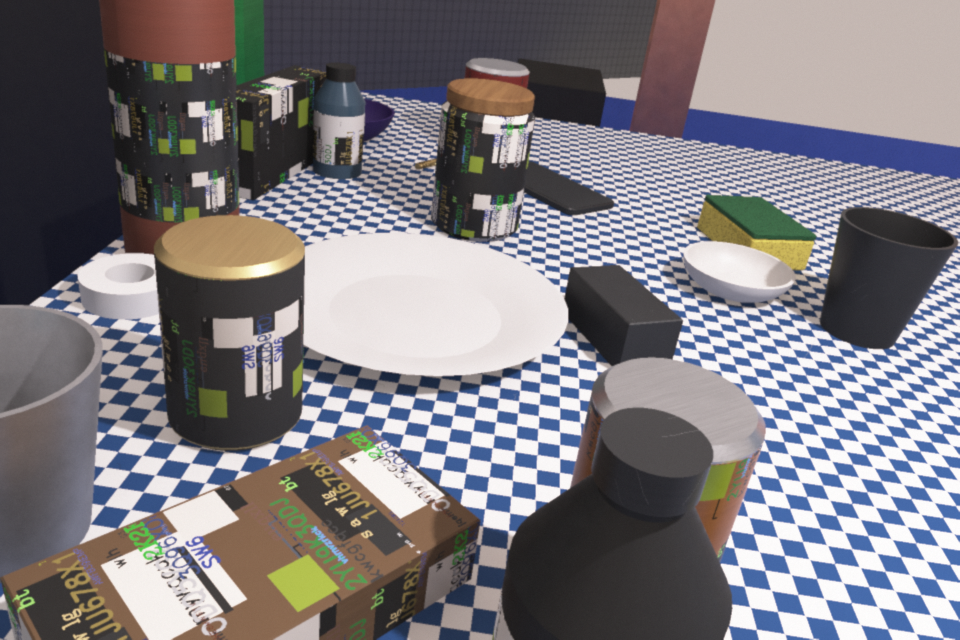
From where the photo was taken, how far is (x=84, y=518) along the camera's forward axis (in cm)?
35.4

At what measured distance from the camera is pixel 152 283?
0.540m

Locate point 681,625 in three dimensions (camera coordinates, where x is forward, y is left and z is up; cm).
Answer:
(20.6, -5.3, -8.0)

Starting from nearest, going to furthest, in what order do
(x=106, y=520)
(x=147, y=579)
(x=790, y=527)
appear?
(x=147, y=579) → (x=106, y=520) → (x=790, y=527)

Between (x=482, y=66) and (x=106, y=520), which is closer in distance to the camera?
(x=106, y=520)

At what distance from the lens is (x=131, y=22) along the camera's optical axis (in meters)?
0.516

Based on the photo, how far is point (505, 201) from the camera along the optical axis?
2.318 ft

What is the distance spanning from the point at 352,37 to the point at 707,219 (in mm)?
3662

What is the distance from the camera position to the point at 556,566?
214 millimetres

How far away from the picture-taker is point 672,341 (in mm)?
550

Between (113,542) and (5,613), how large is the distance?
5.9cm

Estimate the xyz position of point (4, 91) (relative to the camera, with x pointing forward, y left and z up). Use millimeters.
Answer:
(935, 565, 272)

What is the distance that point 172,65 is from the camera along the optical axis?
53.0cm

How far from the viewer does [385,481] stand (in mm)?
362

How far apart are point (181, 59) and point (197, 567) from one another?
0.365m

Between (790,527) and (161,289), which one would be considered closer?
(161,289)

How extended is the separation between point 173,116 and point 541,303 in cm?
29.3

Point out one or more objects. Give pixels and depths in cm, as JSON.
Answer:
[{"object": "block", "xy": [620, 314], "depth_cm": 53.9}, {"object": "phone", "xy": [563, 192], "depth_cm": 85.2}]
